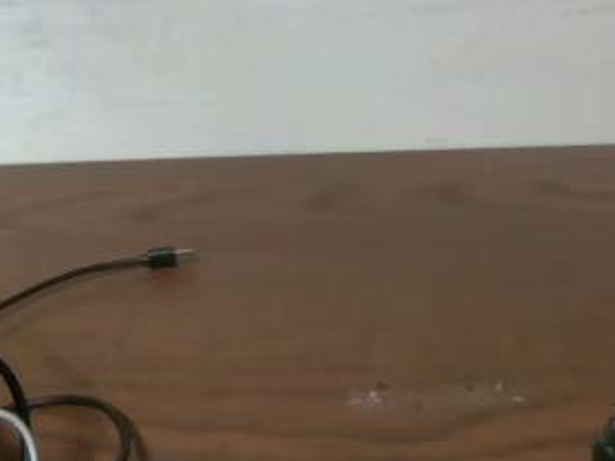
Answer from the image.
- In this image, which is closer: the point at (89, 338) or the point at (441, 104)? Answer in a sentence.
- Comparing the point at (89, 338) with the point at (441, 104), the nearer to the camera is the point at (89, 338).
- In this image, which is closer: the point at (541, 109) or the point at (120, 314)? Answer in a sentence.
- Comparing the point at (541, 109) with the point at (120, 314), the nearer to the camera is the point at (120, 314).
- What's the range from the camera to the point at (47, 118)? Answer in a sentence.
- The point at (47, 118) appears at a camera distance of 592 mm.
